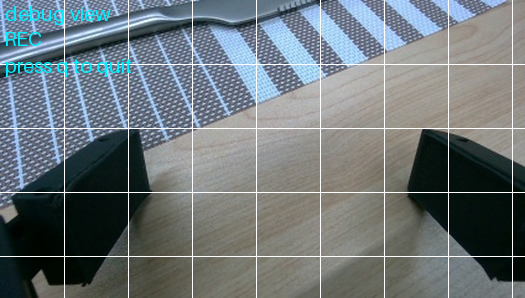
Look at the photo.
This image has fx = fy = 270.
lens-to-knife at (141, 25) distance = 0.124 meters
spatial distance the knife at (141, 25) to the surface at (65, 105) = 0.049 meters
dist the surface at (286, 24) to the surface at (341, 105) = 0.052 meters
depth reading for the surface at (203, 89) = 0.114 meters
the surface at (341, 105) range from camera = 0.112 meters
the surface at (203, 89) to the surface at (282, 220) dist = 0.063 meters
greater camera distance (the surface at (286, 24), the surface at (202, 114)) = the surface at (286, 24)
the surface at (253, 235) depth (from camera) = 0.089 meters
